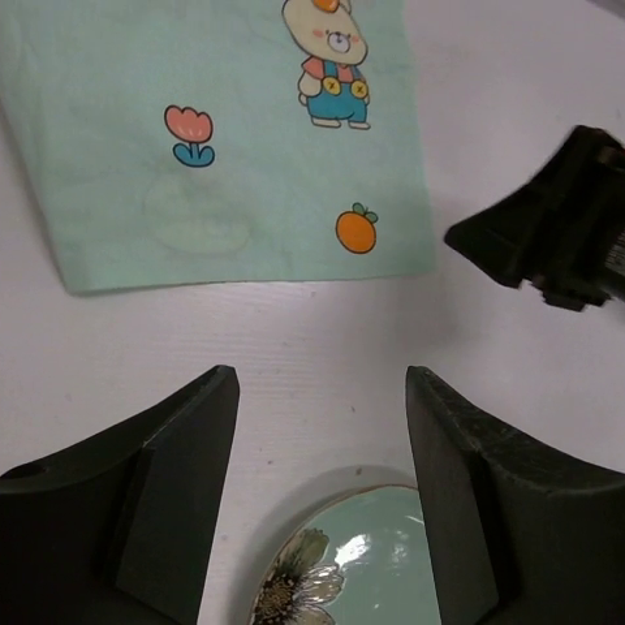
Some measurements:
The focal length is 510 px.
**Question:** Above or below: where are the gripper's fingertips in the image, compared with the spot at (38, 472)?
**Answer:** Above

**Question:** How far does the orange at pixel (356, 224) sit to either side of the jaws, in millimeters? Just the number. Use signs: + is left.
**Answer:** -20

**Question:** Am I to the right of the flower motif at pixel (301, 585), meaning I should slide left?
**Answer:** Yep

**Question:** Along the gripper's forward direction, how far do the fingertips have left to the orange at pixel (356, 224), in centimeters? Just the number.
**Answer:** 22

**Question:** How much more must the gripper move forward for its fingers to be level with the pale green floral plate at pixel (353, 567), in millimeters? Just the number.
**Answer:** 11

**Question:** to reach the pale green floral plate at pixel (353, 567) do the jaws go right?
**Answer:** Yep

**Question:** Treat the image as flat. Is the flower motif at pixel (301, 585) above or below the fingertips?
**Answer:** Below

